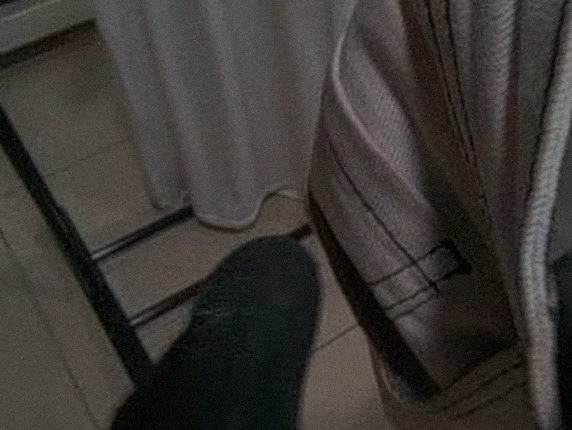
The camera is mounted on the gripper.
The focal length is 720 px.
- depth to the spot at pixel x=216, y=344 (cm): 7
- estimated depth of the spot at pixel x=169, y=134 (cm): 102
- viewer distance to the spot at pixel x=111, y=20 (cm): 89
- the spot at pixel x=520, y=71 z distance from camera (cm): 9
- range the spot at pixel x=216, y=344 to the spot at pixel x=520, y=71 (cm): 5
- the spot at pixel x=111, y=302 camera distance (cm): 102
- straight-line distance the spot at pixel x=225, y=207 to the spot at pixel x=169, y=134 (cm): 14
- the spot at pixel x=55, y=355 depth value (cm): 101
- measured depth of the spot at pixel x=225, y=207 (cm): 108
